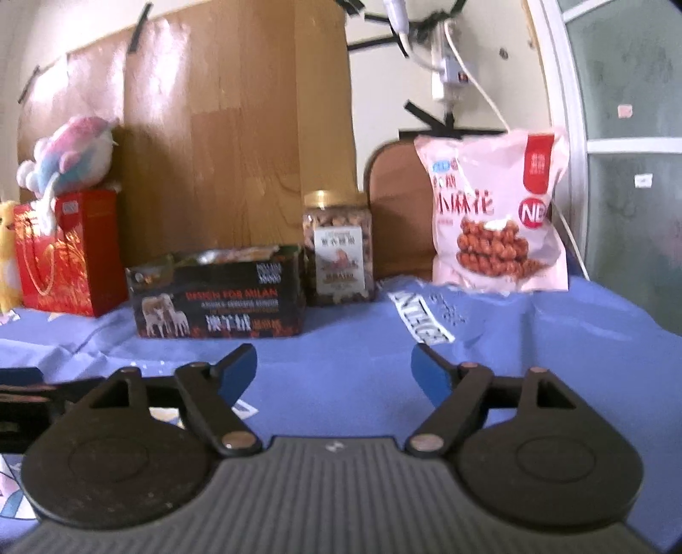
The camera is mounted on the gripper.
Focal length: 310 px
In this image, the depth of point (186, 242) is roughly 49.9 centimetres.
The real-world distance between point (410, 136) and point (460, 42) is approximately 23.3 centimetres.
The distance from the camera to point (184, 111) is 43.7 centimetres.
The camera is separated from point (410, 136) by 47.6 centimetres.
Between point (423, 46) and point (278, 272), the one lying at greater depth is point (423, 46).
As far as I can tell, point (460, 42) is 43.5 centimetres from the camera.
Measured from the camera, point (426, 238) is 49.3 centimetres away.
